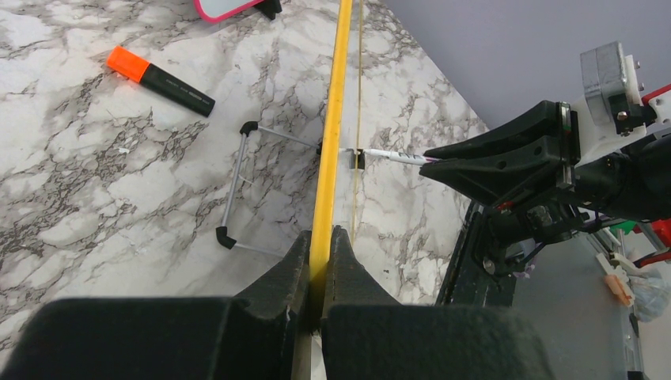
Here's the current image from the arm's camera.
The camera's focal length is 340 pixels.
Is the orange cap at (126, 63) farther from the right or left edge of the photo? Answer: Right
From the camera's perspective, if the gripper moves sideways to knock the orange cap at (126, 63) aside, is the gripper side farthest from the orange cap at (126, 63) its left or right? Answer: Right
